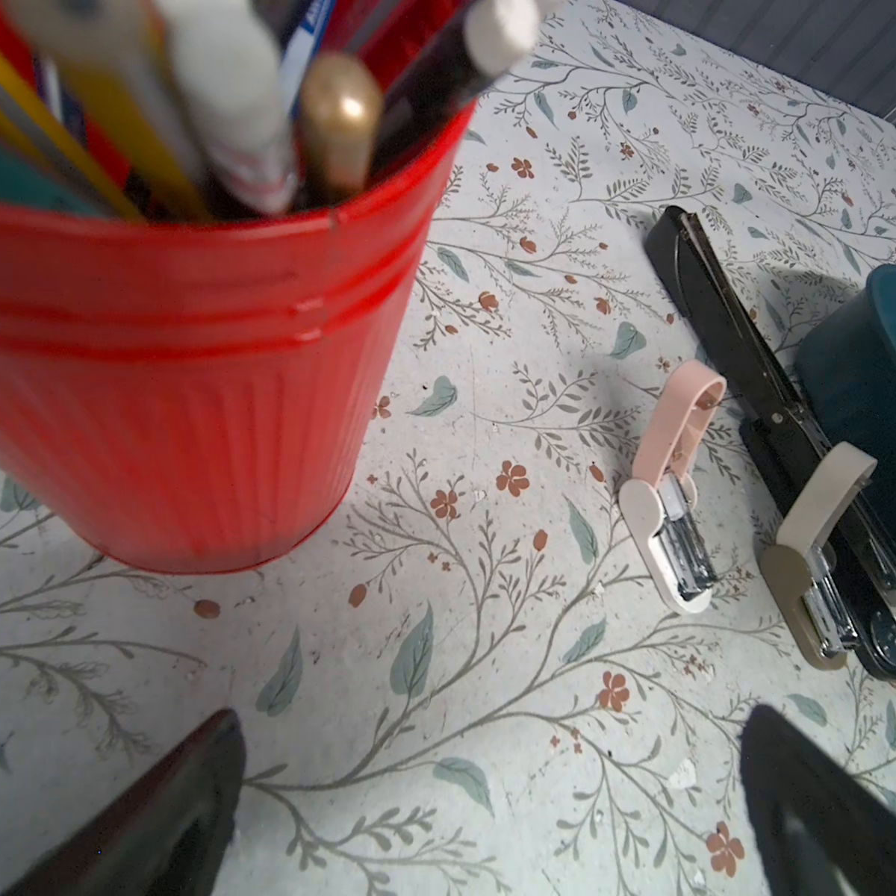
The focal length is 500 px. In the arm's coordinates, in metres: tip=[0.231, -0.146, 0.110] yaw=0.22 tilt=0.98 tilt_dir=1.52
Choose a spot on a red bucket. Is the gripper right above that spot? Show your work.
Red bucket: at (159, 368)
Where the gripper would land: (380, 730)
Error right in the picture ≈ -0.059 m
Error up in the picture ≈ 0.041 m
Picture right, in the arm's axes = (cos(yaw), sin(yaw)) = (cos(0.22), sin(0.22)) = (0.976, 0.218)
Picture up, in the arm's axes = (-sin(yaw), cos(yaw)) = (-0.218, 0.976)
Move = error right · picture right + error up · picture up = -0.059 · (0.976, 0.218) + 0.041 · (-0.218, 0.976) = (-0.067, 0.027) m
Target = tip + move = (0.231, -0.146) + (-0.067, 0.027) = (0.164, -0.119) m
Distance to move = √((-0.067)² + 0.027²) = 0.072 m
Lined up (within 0.02 m)? 0.072 ≥ 0.02, so no
